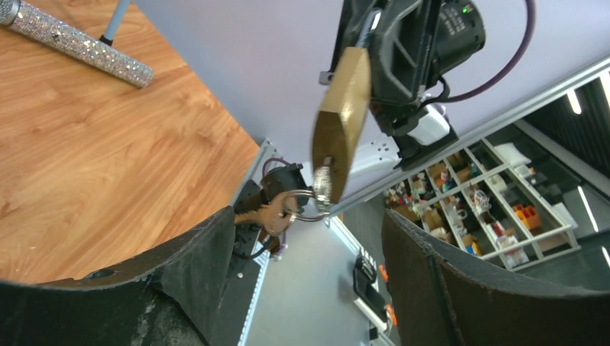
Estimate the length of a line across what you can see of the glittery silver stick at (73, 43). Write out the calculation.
True span ≈ 3.9 cm
Edge pixels: (68, 55), (80, 31)
Span in pixels = √((80 − 68)² + (55 − 31)²) = 27 px
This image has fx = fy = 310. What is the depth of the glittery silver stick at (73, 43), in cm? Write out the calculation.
Distance from the camera = focal length × true span / span in pixels = 310 × 3.9 / 27 = 44.8 cm
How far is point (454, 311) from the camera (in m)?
0.074
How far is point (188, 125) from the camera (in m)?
0.615
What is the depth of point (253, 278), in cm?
54.7
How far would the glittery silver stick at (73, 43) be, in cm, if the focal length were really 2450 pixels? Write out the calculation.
Distance from the camera = focal length × true span / span in pixels = 2450 × 3.9 / 27 = 353.9 cm
